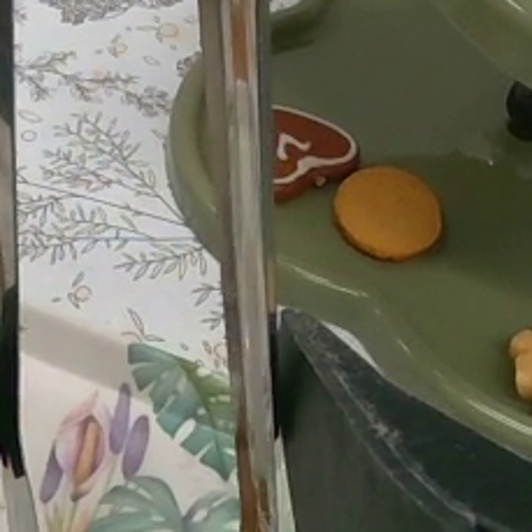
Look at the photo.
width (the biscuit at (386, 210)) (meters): 0.042
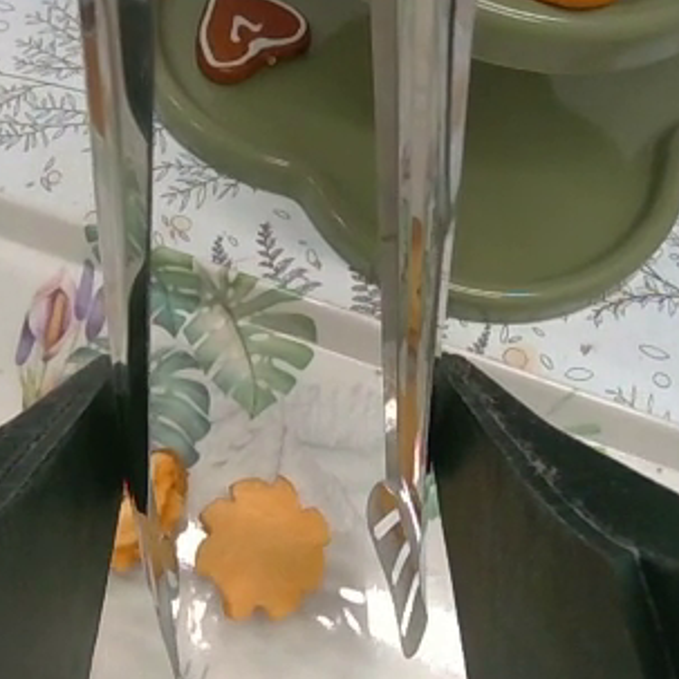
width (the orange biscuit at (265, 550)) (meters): 0.041
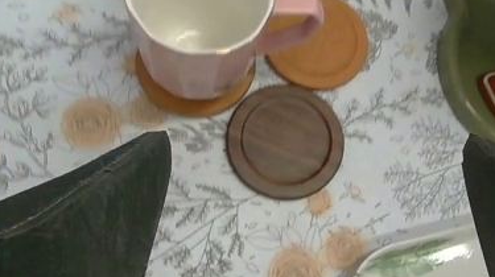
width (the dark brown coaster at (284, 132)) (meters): 0.089
